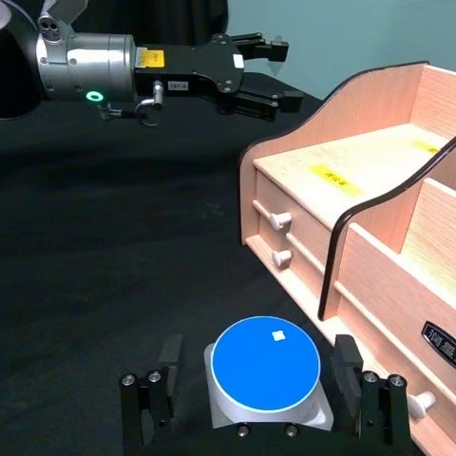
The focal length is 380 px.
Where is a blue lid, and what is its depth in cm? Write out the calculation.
Pixel: (266, 361)
Endpoints: (211, 363), (319, 363)
Size in pixels = 319 - 211 = 108 px
True size ≈ 5.2 cm
Depth = focal length × true size / size in pixels = 380 × 5.2 / 108 = 18.3 cm
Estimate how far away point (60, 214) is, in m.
0.387
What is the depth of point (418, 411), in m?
0.196
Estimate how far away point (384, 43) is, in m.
0.529
